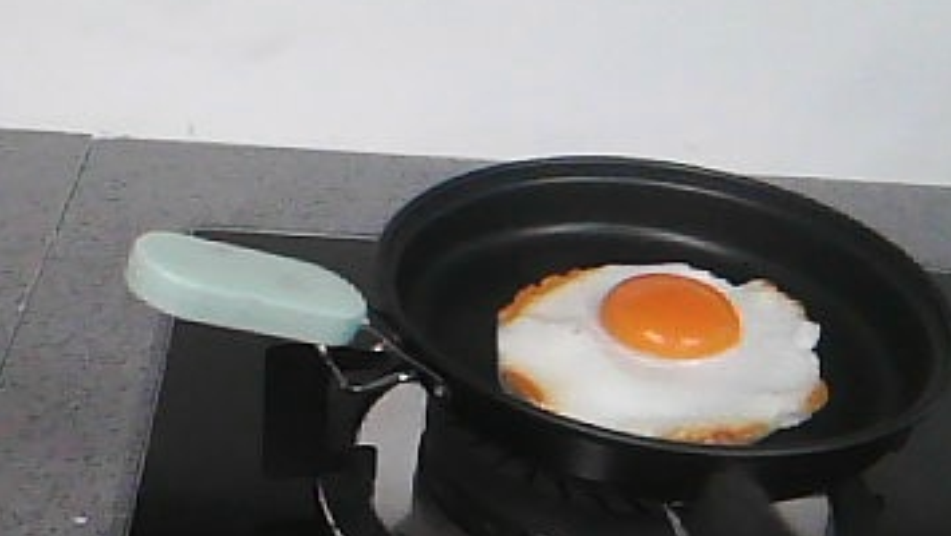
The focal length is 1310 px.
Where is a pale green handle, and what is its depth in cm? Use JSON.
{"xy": [210, 282], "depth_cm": 32.2}
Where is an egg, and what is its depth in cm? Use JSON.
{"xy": [663, 349], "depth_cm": 38.0}
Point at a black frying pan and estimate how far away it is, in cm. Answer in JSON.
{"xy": [496, 229], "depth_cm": 45.2}
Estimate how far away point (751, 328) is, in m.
0.393
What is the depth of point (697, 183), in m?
0.456
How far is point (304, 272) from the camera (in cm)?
34.5
